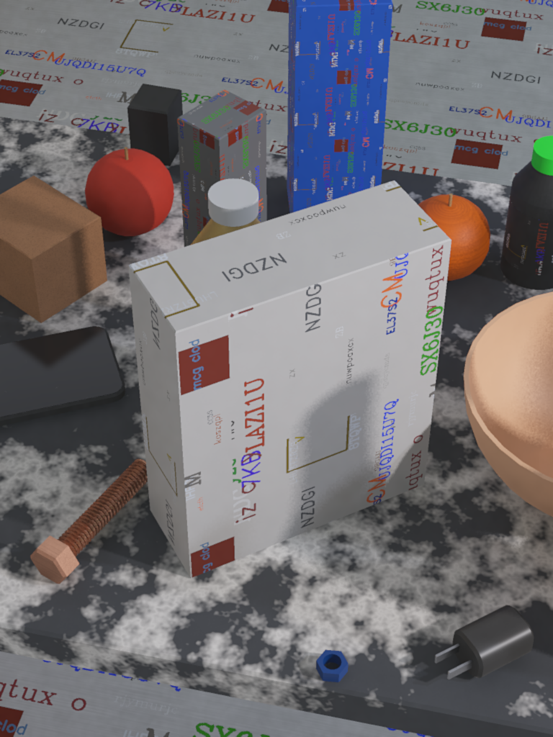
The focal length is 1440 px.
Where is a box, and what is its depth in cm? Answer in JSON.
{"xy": [47, 249], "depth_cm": 101.5}
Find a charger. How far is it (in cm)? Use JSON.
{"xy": [489, 643], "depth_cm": 81.9}
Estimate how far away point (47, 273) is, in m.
1.027
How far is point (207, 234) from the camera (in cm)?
87.2
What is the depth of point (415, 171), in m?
2.196
